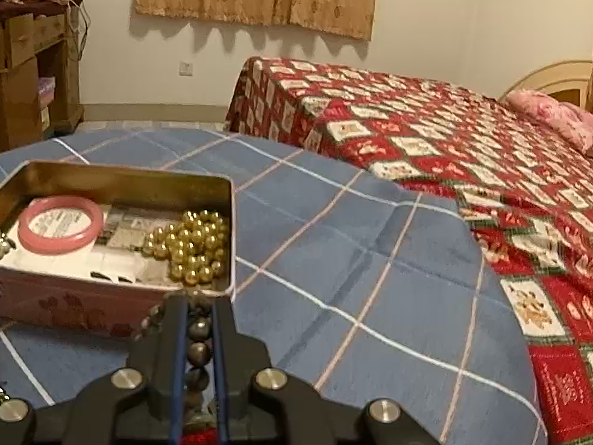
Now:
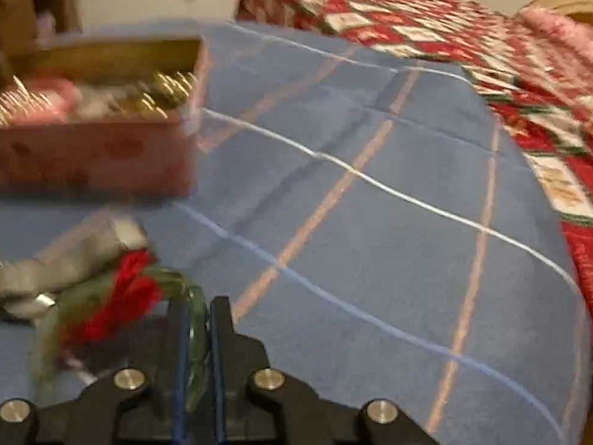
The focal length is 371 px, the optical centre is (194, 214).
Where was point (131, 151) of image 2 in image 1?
hidden
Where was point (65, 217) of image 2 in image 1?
[112, 363]
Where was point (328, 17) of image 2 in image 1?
[330, 125]
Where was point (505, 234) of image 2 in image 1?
[478, 374]
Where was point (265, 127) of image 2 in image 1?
[282, 275]
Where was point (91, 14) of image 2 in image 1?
[91, 81]
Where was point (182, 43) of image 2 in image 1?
[211, 181]
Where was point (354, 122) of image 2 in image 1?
[358, 267]
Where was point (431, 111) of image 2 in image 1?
[425, 251]
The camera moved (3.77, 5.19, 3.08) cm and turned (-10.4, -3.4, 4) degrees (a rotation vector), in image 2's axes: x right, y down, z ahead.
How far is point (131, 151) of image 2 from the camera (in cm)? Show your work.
Same point in image 1: hidden, so can't triangulate
Depth by eye: about 18.5 cm
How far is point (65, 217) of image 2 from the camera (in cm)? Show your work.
Same point in image 1: (112, 363)
Lens distortion: too large to triangulate
Depth by eye: about 19.1 cm
